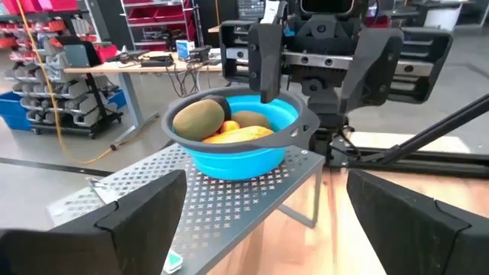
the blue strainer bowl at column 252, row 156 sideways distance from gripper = Left: 0.4 cm.
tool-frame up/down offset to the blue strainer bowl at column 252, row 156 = Down: 6.1 cm.
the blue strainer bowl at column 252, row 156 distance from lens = 28.7 cm.
